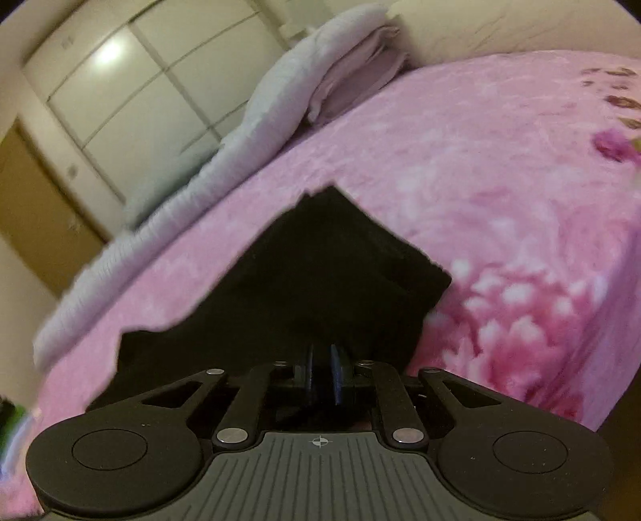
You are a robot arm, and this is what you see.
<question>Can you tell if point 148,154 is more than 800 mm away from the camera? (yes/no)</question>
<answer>Yes</answer>
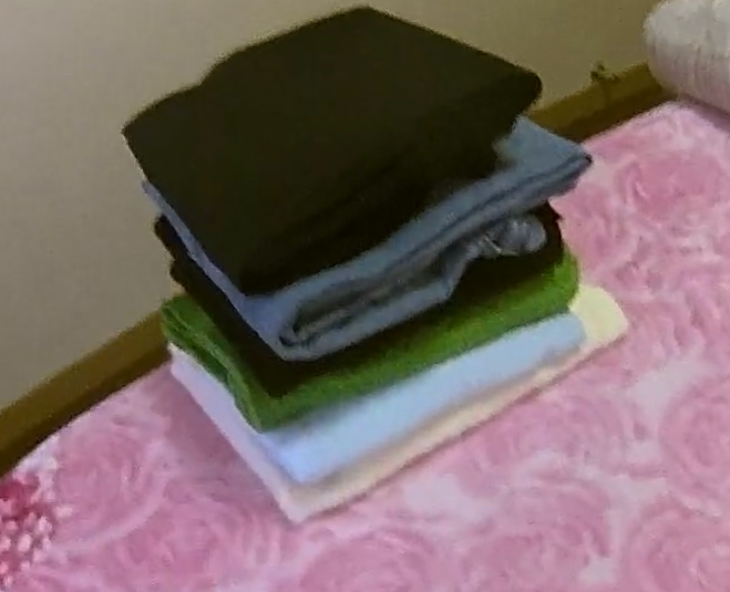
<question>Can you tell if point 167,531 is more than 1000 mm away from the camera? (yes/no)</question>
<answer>No</answer>
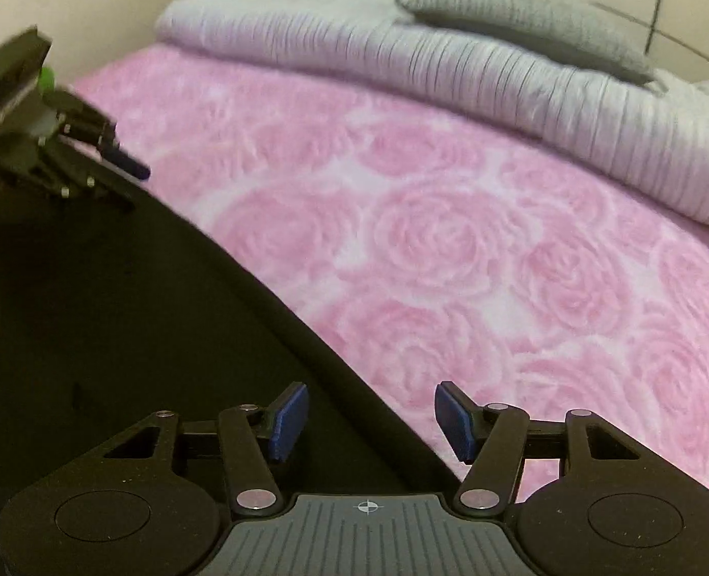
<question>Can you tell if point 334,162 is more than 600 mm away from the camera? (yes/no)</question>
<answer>No</answer>
